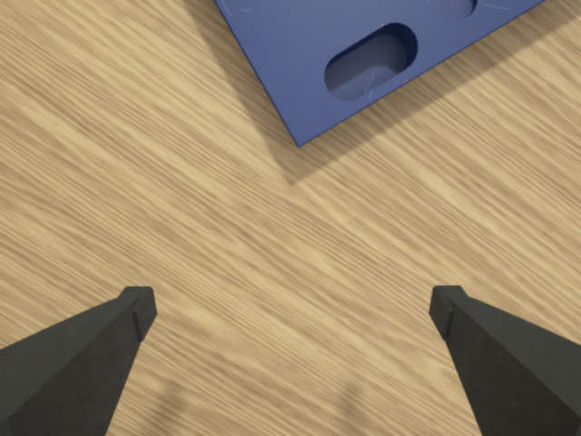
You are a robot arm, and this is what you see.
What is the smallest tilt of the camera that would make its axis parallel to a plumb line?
approximately 9 degrees
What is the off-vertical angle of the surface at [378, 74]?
approximately 90 degrees
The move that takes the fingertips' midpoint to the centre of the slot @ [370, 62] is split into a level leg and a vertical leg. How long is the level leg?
approximately 11 cm
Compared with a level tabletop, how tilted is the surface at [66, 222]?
approximately 0 degrees
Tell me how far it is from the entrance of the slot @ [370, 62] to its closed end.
approximately 2 cm
